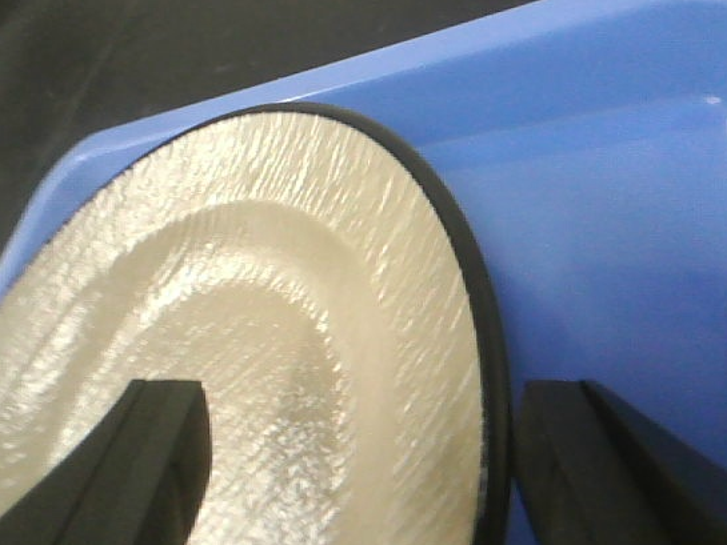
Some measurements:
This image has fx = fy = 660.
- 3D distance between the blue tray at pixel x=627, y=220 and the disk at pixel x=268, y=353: 10.9 cm
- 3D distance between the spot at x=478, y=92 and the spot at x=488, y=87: 0.4 cm
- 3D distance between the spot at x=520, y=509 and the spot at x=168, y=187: 15.1 cm
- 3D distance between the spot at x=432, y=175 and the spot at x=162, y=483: 9.8 cm
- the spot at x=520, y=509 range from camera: 15.8 cm
